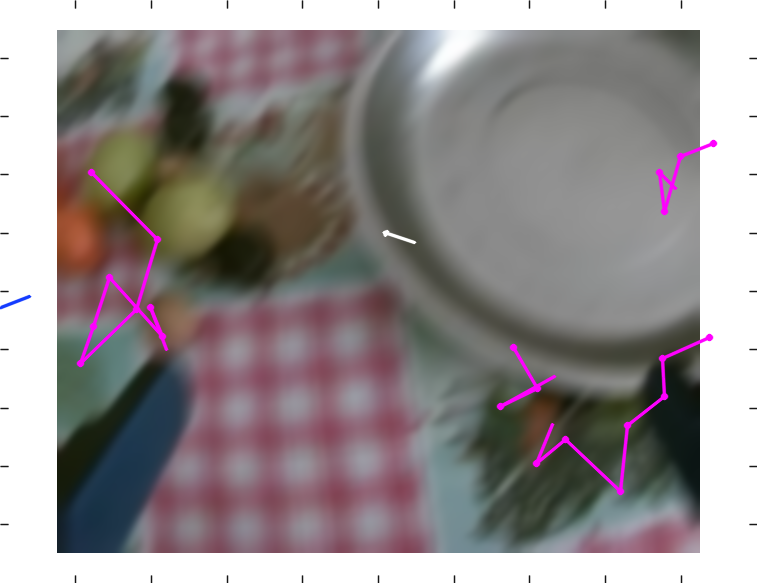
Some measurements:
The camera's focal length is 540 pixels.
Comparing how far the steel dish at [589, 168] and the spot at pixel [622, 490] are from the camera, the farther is the steel dish at [589, 168].
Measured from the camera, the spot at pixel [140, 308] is 25.3 centimeters away.
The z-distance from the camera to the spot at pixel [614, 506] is 19.0 centimeters.
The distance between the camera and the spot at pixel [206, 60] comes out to 30.1 centimeters.
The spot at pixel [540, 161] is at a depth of 25.0 centimeters.
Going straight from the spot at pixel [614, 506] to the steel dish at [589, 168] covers 16.0 centimeters.
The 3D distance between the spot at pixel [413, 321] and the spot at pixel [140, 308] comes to 13.7 centimeters.
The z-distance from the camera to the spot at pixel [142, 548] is 20.9 centimeters.
